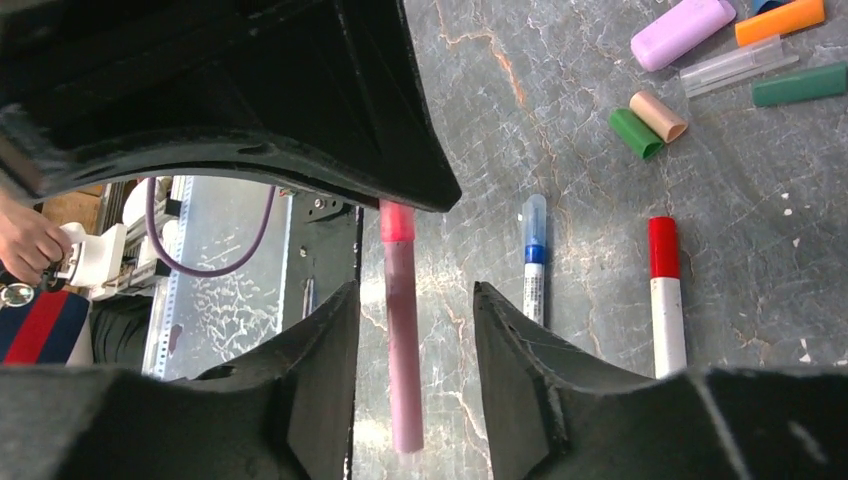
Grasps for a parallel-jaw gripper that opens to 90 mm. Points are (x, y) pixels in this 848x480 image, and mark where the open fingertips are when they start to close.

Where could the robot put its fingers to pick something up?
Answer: [[659, 203], [673, 388]]

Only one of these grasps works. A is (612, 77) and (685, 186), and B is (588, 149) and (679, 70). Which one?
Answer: A

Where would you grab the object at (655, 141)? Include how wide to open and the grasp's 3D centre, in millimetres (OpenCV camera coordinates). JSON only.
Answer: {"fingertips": [[620, 83], [680, 173]], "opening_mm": 66, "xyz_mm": [121, -62, 230]}

